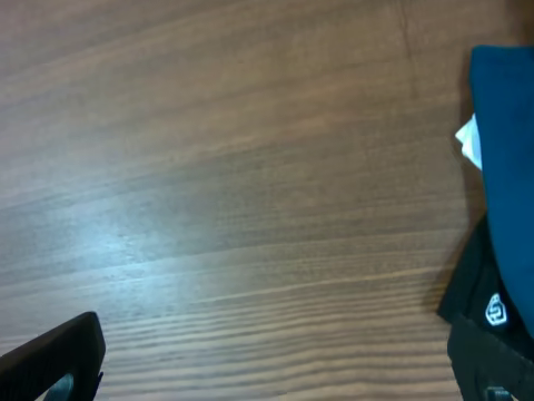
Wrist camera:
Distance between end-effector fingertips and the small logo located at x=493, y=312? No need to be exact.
19 cm, roughly.
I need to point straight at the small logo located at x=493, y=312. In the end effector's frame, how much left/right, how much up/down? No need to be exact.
You'd move 13 cm to the right and 9 cm down.
